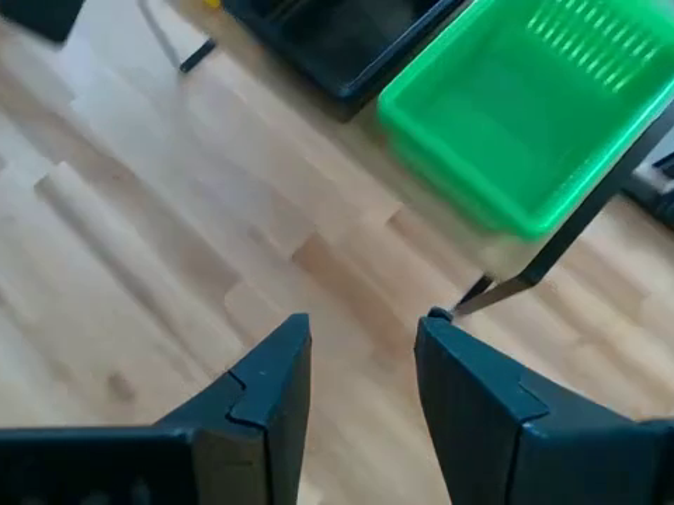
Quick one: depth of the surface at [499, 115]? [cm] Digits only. 30.2
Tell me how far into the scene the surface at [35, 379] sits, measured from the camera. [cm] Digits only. 41.7
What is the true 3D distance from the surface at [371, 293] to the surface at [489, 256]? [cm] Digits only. 16.2
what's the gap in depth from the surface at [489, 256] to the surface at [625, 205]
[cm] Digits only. 16.6
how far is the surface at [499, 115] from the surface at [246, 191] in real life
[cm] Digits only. 25.8
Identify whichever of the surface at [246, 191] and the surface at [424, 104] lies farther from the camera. surface at [246, 191]
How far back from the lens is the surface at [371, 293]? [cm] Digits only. 44.2
